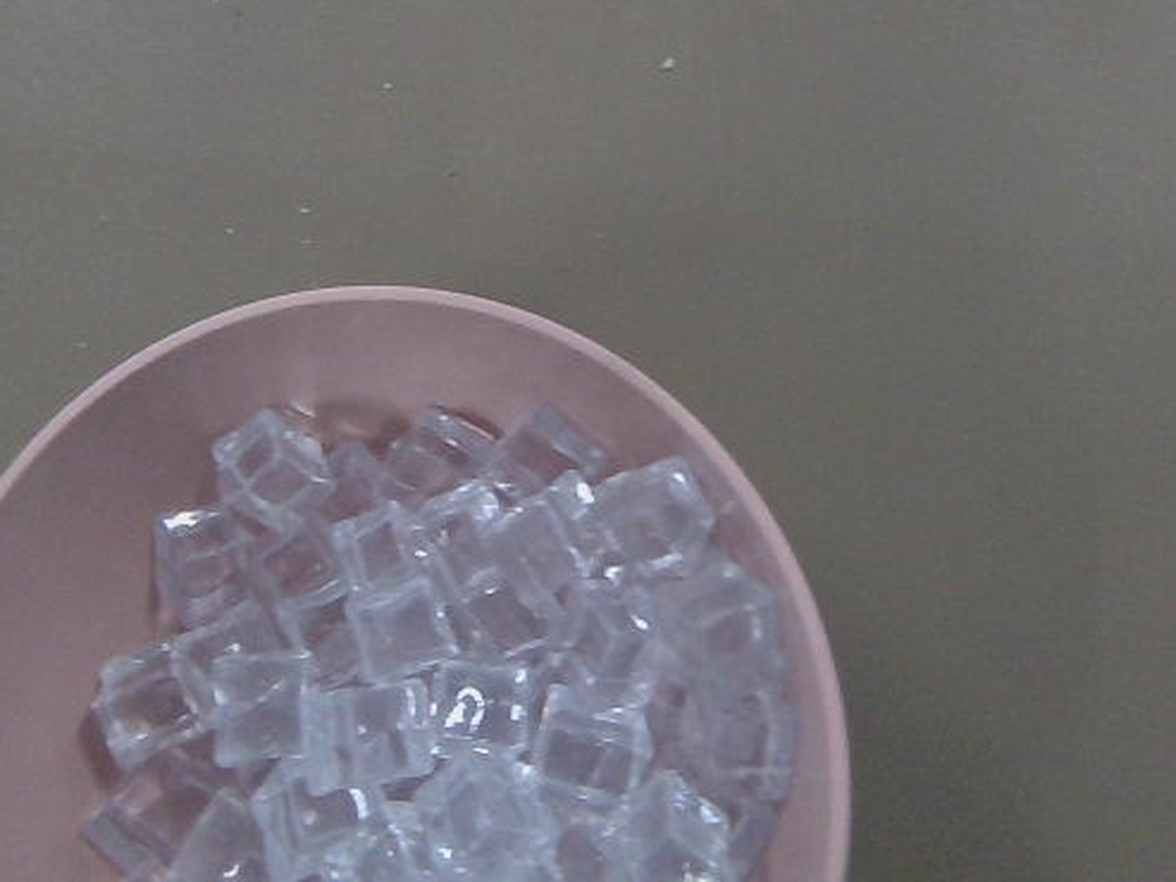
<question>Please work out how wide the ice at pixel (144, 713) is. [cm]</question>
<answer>2.3</answer>
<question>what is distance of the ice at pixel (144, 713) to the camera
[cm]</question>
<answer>27.5</answer>
